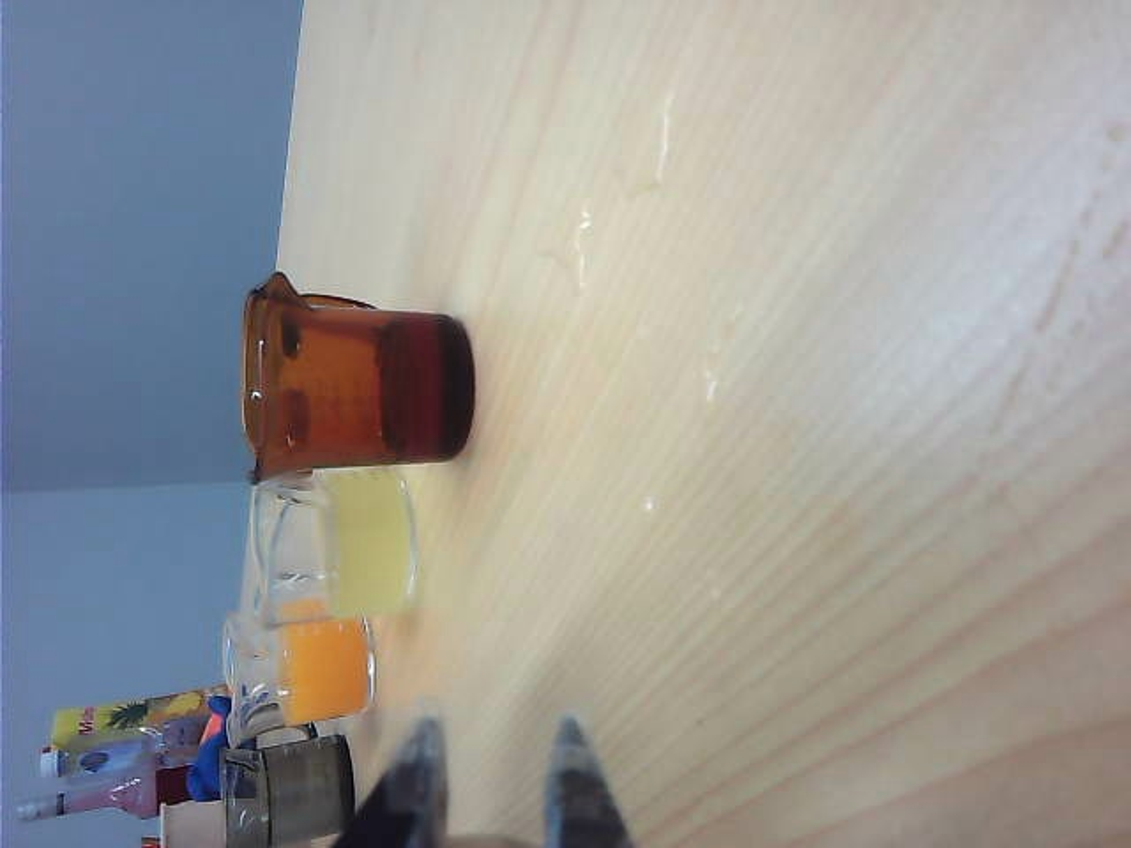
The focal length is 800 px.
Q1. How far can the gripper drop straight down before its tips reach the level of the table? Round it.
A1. around 0.05 metres

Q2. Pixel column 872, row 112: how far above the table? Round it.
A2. around 0.00 metres

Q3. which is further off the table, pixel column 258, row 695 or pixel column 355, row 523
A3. pixel column 258, row 695

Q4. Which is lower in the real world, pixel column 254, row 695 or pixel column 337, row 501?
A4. pixel column 337, row 501

